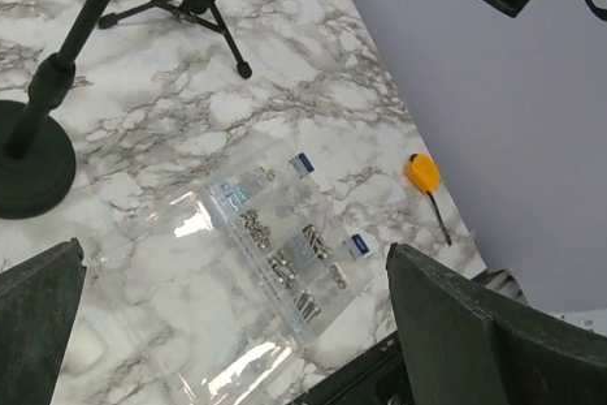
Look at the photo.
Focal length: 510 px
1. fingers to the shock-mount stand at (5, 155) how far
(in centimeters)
35 cm
